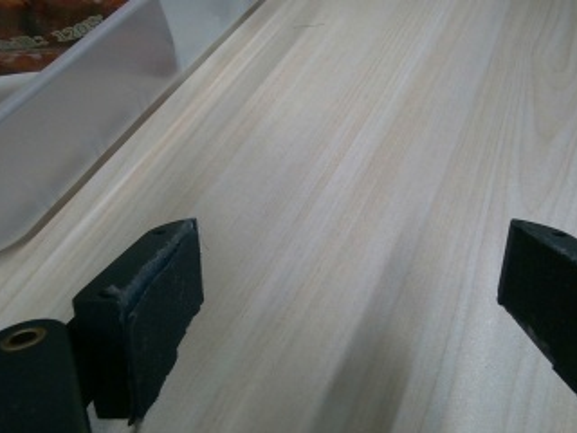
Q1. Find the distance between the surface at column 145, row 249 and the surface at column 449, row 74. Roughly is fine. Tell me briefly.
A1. ~177 mm

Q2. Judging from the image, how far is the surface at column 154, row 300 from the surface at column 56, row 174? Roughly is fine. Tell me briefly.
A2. Roughly 98 mm.

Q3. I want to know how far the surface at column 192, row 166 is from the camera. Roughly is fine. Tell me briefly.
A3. Looks like 161 mm.

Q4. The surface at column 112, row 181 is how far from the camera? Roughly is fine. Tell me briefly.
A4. The depth is 158 mm.

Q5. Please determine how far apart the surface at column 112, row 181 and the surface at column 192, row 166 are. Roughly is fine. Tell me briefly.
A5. roughly 30 mm

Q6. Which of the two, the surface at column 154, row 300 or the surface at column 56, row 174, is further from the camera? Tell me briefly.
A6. My answer is the surface at column 56, row 174.

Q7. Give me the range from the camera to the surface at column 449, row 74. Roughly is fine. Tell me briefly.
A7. Somewhere near 191 mm.

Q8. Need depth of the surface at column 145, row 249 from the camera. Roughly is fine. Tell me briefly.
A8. The camera is 75 mm from the surface at column 145, row 249.

